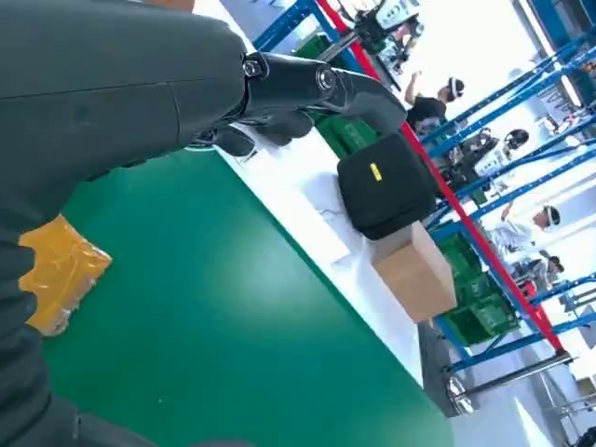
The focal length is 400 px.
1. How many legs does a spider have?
A spider has eight legs.
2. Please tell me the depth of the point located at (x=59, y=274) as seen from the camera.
About 33.9 centimetres.
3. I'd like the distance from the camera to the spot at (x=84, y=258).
About 37.1 centimetres.
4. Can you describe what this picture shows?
A black robotic hand reaches over a green surface near a black case and a cardboard box, with an orange-yellow package to the left and people wearing headsets among blue racks in the background.
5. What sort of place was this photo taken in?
It looks like a bright indoor workspace or warehouse with blue metal racks and green-topped work surface.
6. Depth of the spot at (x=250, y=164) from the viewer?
About 75.5 centimetres.
